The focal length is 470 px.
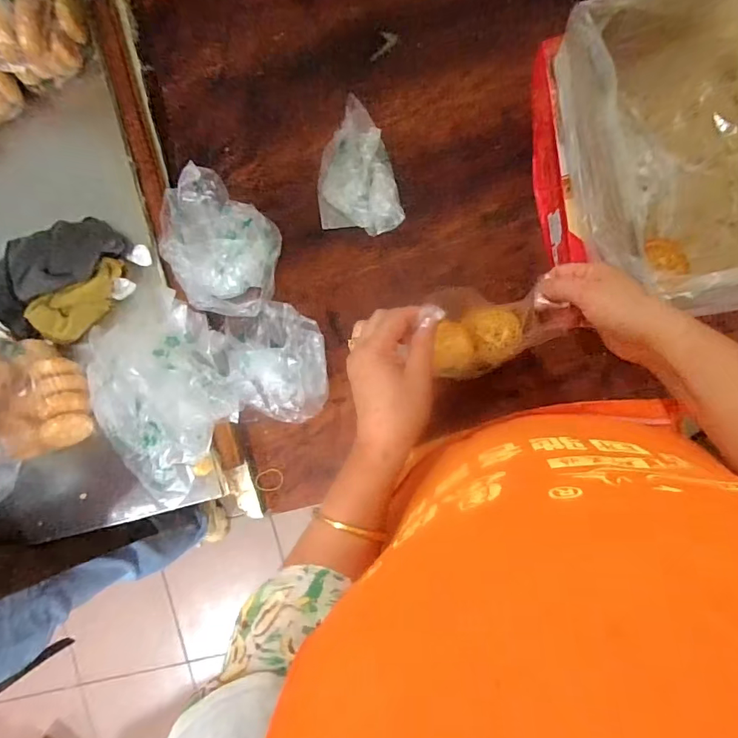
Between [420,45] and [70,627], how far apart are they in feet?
6.345

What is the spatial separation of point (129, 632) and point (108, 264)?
1.617 metres

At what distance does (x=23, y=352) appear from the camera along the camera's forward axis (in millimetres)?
679

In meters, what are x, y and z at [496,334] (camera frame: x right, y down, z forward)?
(0.156, -0.041, 0.570)

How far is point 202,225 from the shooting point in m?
0.684

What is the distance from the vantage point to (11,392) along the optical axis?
64.1 cm

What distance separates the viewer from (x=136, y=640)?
172.9 cm

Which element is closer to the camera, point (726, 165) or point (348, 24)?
point (726, 165)

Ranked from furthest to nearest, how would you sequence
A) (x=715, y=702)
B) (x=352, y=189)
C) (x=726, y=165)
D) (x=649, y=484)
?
(x=352, y=189) > (x=726, y=165) > (x=649, y=484) > (x=715, y=702)

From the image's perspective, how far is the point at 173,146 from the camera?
0.711 meters

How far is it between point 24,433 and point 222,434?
265 millimetres

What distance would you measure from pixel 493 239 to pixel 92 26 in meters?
0.656

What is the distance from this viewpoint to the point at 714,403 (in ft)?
1.117

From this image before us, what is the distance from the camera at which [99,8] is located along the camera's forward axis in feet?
2.295

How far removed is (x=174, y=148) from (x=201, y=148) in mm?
40

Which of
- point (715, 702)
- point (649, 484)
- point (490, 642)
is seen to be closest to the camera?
point (715, 702)

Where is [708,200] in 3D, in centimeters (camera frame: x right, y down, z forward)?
(37.7, -18.7, 52.4)

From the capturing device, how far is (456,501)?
0.854 feet

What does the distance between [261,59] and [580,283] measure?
0.585m

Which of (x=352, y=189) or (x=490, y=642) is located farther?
(x=352, y=189)

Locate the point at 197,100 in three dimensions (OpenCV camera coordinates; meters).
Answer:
(-0.255, -0.397, 0.710)

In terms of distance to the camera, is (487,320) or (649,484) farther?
(487,320)

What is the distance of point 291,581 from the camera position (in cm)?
33.7
